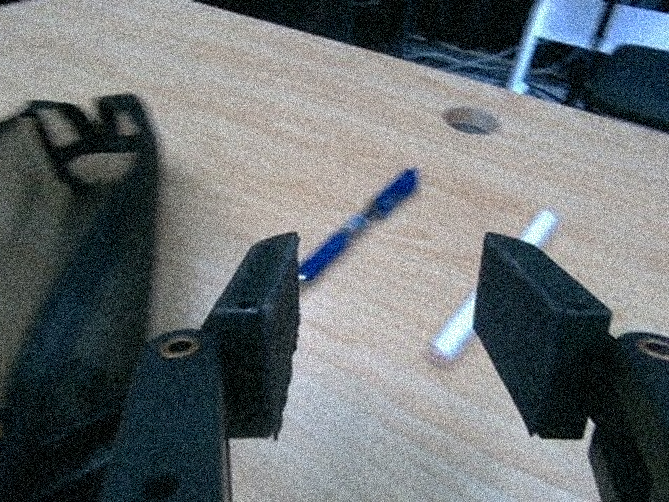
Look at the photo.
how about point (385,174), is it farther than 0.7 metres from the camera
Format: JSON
{"estimate": false}
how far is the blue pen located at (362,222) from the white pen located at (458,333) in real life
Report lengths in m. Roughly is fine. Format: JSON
{"estimate_m": 0.09}
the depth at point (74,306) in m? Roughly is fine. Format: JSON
{"estimate_m": 0.15}
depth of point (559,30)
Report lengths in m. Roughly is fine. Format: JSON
{"estimate_m": 1.63}
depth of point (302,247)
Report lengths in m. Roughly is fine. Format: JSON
{"estimate_m": 0.27}
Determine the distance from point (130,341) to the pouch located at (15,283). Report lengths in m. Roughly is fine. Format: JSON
{"estimate_m": 0.12}
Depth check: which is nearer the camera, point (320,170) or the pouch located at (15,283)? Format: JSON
{"estimate": "pouch located at (15,283)"}
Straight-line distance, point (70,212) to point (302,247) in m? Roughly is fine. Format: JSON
{"estimate_m": 0.15}
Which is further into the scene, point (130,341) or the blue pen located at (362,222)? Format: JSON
{"estimate": "blue pen located at (362,222)"}
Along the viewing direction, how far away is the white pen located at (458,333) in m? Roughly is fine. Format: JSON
{"estimate_m": 0.22}
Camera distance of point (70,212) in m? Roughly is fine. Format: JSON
{"estimate_m": 0.29}
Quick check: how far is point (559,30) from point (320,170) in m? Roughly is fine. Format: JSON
{"estimate_m": 1.71}
